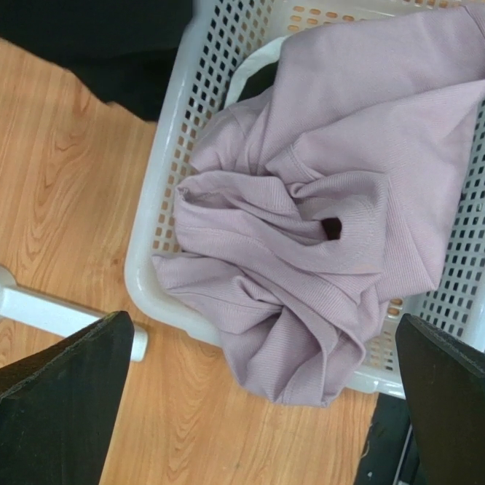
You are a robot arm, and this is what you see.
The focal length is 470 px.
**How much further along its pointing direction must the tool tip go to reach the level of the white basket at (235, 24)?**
33.3 cm.

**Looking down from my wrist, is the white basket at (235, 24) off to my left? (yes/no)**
Yes.

